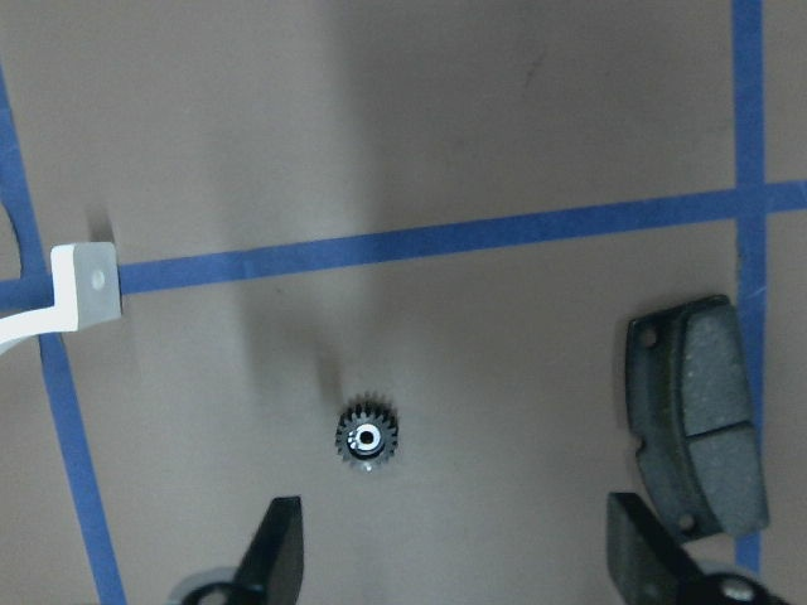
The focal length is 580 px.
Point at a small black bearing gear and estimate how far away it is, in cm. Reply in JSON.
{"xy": [368, 425], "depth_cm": 20.0}
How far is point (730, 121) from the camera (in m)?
0.192
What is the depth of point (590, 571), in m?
0.223
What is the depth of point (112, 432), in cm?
20.6
